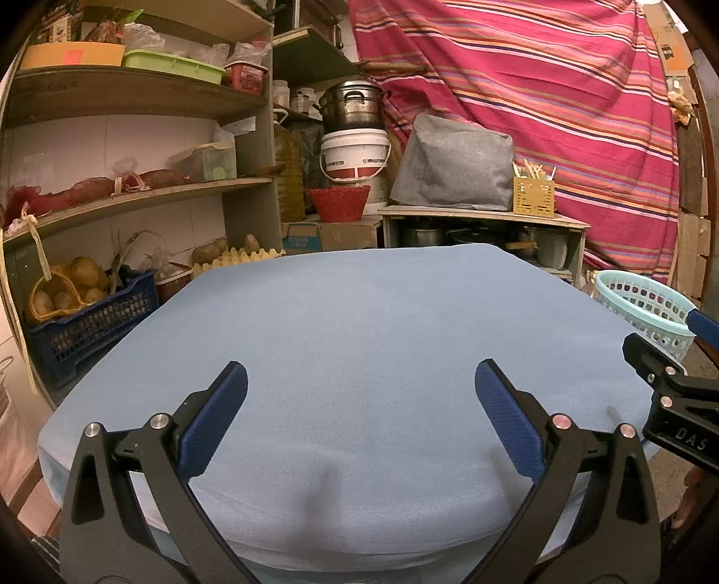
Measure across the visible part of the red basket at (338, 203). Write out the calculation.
Actual size ≈ 17.7 cm
Edges: (315, 205), (365, 203)
Size in the image = √((365 - 315)² + (205 - 203)²) = 50 px
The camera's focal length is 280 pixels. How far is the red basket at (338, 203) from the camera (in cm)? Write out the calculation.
Distance = focal length · actual size / size in the image = 280 · 17.7 / 50 = 99.1 cm
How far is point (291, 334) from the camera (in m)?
0.314
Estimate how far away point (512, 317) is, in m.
0.306
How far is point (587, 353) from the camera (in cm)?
21.2
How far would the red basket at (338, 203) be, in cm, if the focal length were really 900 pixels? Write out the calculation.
Distance = focal length · actual size / size in the image = 900 · 17.7 / 50 = 318.6 cm
